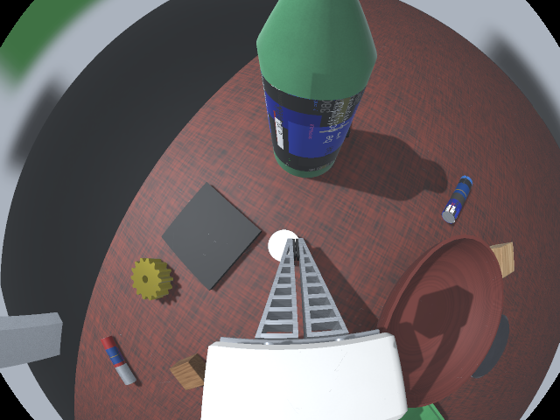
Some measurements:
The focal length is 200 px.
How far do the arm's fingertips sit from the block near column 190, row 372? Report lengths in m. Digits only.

0.158

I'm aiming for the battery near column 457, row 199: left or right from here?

right

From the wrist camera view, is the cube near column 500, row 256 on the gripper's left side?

no

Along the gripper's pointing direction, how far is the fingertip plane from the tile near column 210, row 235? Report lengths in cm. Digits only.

1.5

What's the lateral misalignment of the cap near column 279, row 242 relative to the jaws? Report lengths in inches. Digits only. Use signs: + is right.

-0.5

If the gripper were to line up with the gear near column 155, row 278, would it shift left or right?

left

